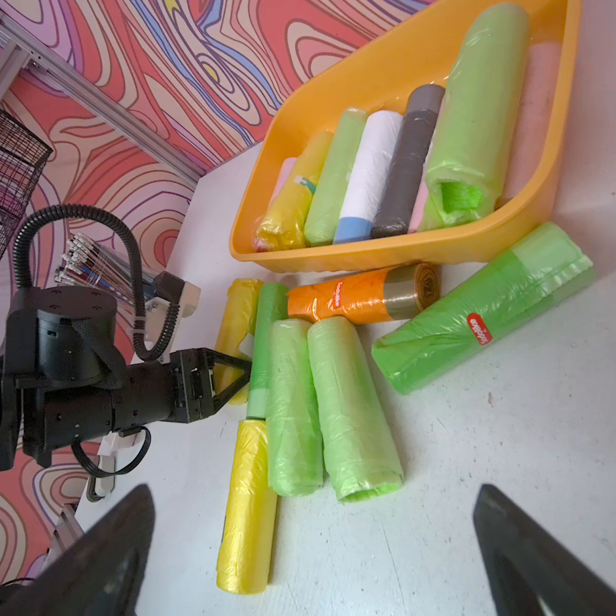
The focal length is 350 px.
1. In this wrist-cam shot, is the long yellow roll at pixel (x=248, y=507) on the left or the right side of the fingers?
Left, as far as I can tell.
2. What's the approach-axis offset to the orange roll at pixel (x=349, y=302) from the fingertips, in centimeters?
Still 22.5cm.
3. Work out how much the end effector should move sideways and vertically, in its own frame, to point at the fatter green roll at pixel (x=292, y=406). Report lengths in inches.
It's 0.8in to the left and 4.8in down in the gripper's frame.
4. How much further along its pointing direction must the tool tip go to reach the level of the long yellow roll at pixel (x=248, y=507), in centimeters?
About 14.3cm along the axis.
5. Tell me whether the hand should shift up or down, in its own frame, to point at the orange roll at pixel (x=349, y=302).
To aim directly at the orange roll at pixel (x=349, y=302), the end effector must shift, in its own frame, down.
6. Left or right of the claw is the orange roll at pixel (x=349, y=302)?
The orange roll at pixel (x=349, y=302)? right.
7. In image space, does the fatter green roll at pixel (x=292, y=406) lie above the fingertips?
Yes.
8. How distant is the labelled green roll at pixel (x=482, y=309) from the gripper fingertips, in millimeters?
Estimated at 188mm.
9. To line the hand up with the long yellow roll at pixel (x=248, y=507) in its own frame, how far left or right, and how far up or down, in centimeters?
The alignment correction needed for the long yellow roll at pixel (x=248, y=507) in gripper coordinates is 6.0cm to the left and 20.4cm down.
